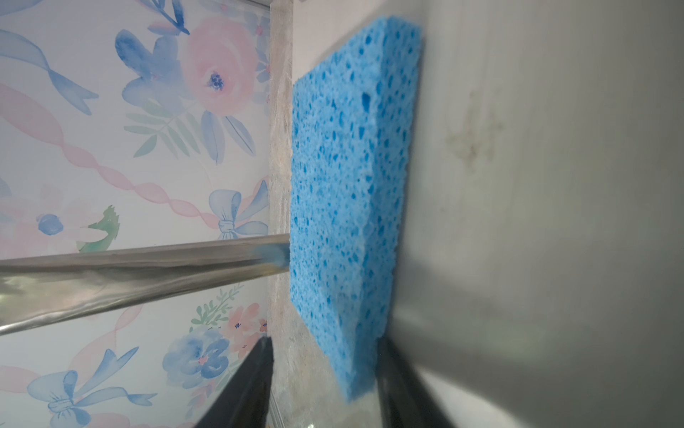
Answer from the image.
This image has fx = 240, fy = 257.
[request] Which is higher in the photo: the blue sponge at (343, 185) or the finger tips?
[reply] The blue sponge at (343, 185).
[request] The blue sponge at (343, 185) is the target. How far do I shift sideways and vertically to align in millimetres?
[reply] Right: 9 millimetres; up: 56 millimetres.
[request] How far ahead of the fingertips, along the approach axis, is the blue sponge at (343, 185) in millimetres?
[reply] Around 24 millimetres.
